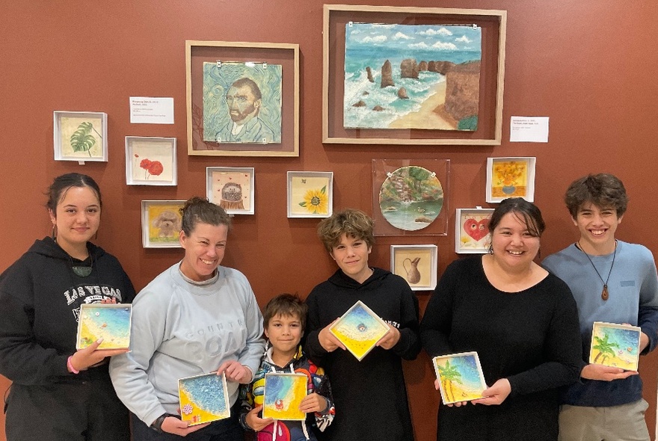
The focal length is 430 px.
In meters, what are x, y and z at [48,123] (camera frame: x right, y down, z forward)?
(-1.55, -0.54, 2.36)

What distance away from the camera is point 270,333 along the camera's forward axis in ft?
7.22

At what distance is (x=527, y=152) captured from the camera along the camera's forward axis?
2598mm

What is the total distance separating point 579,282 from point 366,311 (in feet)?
3.71

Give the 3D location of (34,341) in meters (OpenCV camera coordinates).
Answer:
(-1.32, 0.55, 1.92)

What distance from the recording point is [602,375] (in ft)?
6.77

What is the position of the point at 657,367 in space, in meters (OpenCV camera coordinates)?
(2.06, 0.92, 2.68)

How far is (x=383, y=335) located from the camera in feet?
6.59

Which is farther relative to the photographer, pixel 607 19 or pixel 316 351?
pixel 607 19

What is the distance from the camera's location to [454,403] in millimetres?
1962

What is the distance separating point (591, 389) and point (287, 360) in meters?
1.54

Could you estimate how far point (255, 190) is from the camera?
97.4 inches

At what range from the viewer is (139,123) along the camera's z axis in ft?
7.87

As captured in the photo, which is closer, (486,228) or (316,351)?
(316,351)

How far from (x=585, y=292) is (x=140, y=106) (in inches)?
102

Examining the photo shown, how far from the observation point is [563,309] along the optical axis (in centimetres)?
196

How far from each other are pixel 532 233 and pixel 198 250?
1.53 metres

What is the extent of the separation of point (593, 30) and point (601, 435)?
7.47ft

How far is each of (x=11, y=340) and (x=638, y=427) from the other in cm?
300

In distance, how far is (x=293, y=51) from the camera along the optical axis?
2.42 metres

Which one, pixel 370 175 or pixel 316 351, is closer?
pixel 316 351
